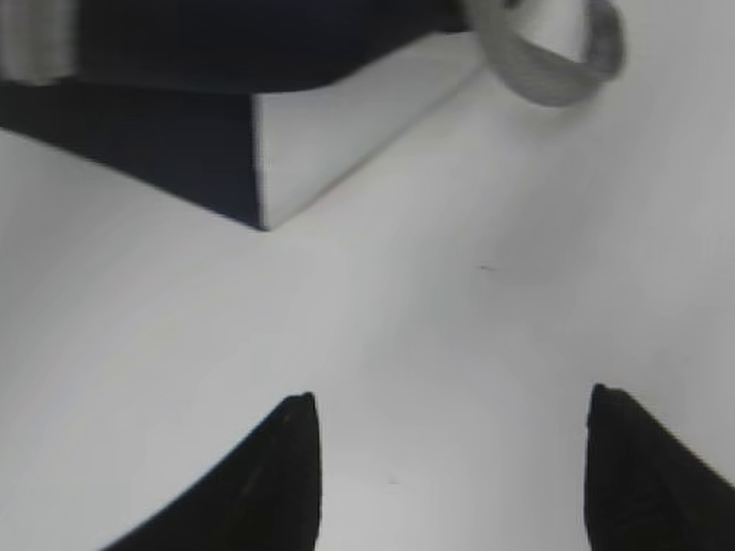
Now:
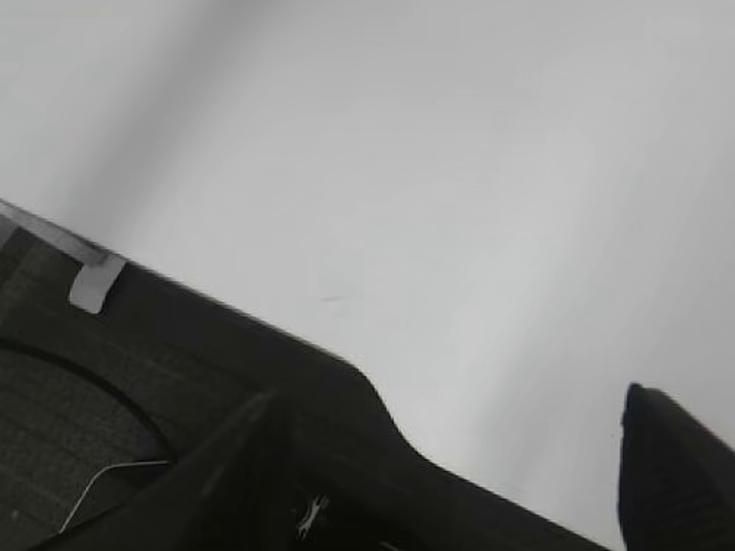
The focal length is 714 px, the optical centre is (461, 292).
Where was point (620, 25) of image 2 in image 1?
[534, 371]
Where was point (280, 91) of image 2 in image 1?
[74, 425]
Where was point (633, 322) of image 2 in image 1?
out of view
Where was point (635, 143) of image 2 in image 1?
[539, 545]
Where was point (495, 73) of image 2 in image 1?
[374, 425]
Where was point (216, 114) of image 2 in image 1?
out of view
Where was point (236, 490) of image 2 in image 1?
on the gripper
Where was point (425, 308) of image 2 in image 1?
out of view
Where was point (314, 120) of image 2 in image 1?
[120, 476]
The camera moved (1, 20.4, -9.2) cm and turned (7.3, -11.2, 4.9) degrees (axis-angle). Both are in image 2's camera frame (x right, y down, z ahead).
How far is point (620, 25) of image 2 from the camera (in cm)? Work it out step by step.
Same point in image 1: (534, 371)
Lens distortion: small
Without the rotation = (534, 371) rotated by (-7.3, 11.2, -4.9) degrees = (694, 457)
Shift in y = 457 - 25 = 432 px
Pixels from centre = 457 - 292 = 165 px
Depth = (focal length * move down - pixels from centre * move ahead) / shift = (714 * 20.4 - 165 * (-9.2)) / 432 = (14565.6 - (-1518)) / 432 = 16083.6 / 432 = 37.2 cm
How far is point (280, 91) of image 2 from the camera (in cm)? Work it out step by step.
Same point in image 1: (74, 425)
Lens distortion: small
Without the rotation = (74, 425) rotated by (-7.3, 11.2, -4.9) degrees = (245, 533)
Shift in y = 533 - 91 = 442 px
Pixels from centre = 533 - 292 = 241 px
Depth = (focal length * move down - pixels from centre * move ahead) / shift = (714 * 20.4 - 241 * (-9.2)) / 442 = (14565.6 - (-2217.2)) / 442 = 16782.8 / 442 = 38.0 cm
